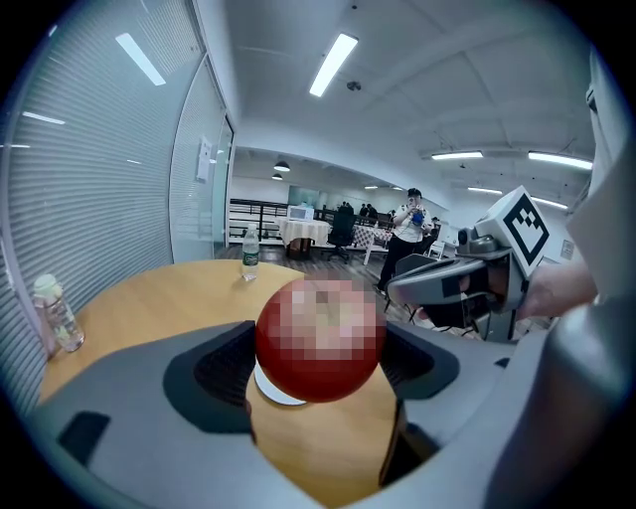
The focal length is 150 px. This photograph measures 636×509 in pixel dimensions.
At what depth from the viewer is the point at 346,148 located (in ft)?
9.864

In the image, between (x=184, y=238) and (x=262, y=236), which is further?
(x=262, y=236)

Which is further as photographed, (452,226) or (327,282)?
(452,226)

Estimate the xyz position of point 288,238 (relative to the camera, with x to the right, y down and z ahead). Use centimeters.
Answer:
(-45.5, -23.7, 231.4)

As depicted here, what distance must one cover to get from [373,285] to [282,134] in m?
3.298

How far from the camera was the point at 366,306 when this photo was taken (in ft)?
0.244

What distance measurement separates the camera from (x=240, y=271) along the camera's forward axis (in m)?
0.642

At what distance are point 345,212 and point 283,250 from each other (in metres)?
1.562

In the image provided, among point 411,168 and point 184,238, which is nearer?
point 184,238

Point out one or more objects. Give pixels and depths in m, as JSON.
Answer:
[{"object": "apple", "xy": [320, 339], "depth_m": 0.059}]

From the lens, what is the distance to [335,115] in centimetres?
263.6

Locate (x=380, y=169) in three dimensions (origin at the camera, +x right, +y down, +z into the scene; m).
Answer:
(1.624, -2.185, 3.454)

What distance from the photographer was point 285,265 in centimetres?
240.6

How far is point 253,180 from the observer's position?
398.8 cm

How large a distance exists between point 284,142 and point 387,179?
275.0cm

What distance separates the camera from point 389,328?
0.070m

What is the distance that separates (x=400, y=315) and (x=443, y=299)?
6.277ft

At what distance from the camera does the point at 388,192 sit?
519.2 cm
